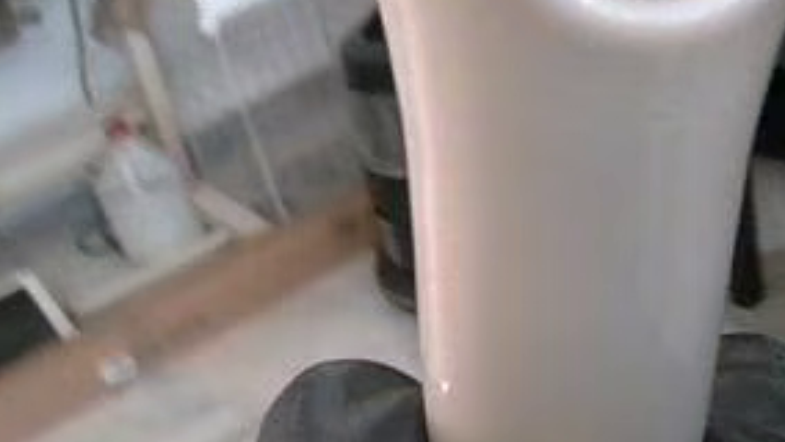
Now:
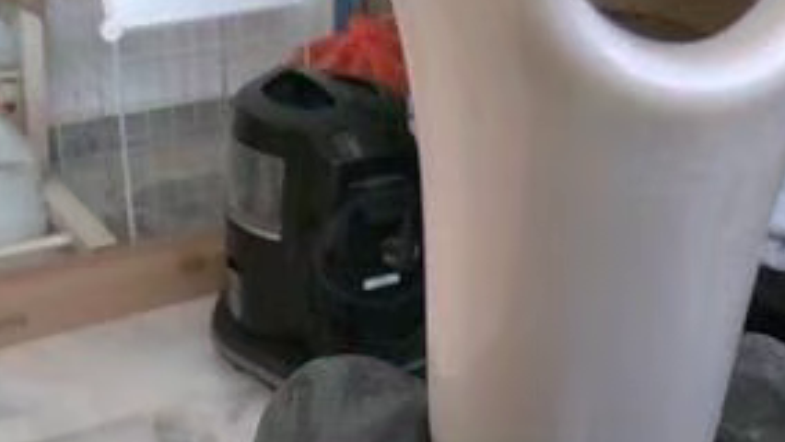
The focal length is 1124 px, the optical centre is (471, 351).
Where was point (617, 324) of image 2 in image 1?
moved
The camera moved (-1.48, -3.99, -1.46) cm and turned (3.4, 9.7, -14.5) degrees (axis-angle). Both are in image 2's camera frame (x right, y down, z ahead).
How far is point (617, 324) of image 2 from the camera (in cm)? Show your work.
Match in image 1: it moved, so can't triangulate
Estimated depth ~ 6.8 cm
